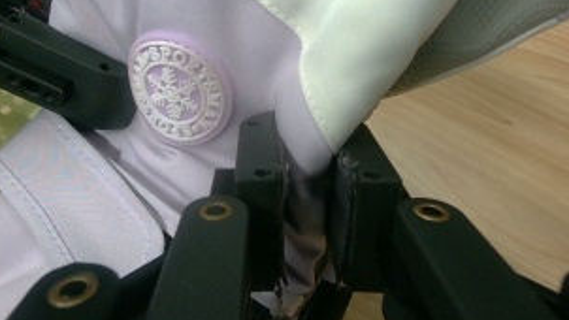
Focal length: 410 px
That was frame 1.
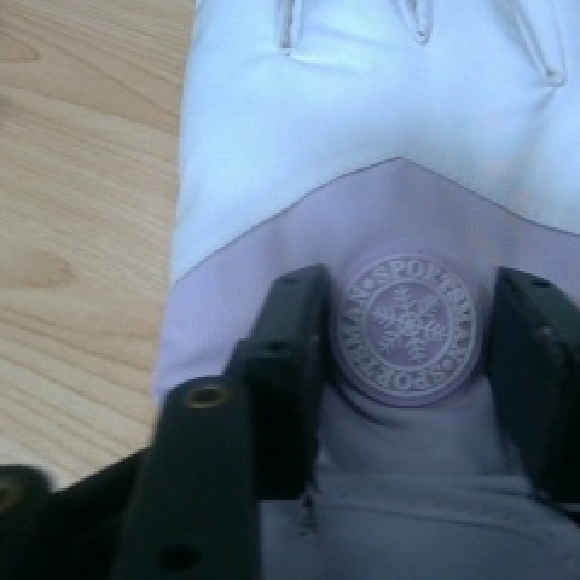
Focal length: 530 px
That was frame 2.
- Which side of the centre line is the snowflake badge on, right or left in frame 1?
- left
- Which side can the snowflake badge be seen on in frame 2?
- right
